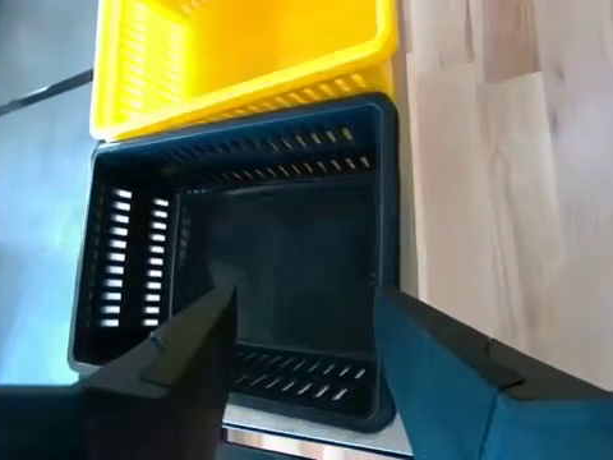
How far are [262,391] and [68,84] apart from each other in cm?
232.0

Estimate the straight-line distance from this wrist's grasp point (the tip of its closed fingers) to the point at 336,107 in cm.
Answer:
7.7

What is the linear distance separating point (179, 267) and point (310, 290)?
0.082 m

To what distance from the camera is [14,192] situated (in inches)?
80.11

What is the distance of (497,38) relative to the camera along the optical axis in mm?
336

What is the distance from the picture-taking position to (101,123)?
21.0cm

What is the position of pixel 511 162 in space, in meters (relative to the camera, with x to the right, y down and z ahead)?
(0.151, -0.050, 0.317)

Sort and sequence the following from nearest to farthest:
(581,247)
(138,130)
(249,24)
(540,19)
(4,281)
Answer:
(138,130), (249,24), (581,247), (540,19), (4,281)

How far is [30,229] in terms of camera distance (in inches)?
76.04

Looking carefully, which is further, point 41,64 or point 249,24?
point 41,64

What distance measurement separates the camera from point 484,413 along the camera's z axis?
0.212 feet

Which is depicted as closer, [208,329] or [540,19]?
[208,329]

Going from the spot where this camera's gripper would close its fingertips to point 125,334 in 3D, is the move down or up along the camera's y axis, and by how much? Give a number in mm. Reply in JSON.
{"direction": "down", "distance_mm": 35}

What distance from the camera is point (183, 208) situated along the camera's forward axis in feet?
0.779

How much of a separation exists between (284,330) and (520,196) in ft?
0.699

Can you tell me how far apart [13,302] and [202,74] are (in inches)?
85.53

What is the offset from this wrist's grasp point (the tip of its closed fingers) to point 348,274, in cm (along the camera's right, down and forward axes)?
(1.7, 0.0, 8.1)

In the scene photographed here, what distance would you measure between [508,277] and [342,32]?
204 millimetres

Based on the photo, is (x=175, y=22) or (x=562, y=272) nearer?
(x=175, y=22)

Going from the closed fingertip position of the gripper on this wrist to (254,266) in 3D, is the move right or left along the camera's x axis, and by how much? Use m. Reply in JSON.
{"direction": "left", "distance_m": 0.029}

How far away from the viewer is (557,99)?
12.26 inches

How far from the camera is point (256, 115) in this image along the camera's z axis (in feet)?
0.552

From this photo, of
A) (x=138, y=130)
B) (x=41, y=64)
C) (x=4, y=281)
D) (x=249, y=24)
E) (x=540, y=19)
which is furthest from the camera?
(x=41, y=64)

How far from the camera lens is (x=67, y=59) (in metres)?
2.028

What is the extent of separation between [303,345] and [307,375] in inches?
1.02

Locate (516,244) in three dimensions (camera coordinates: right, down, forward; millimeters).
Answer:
(149, 11, 306)

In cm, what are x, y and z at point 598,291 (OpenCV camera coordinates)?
(19.0, 4.1, 28.2)
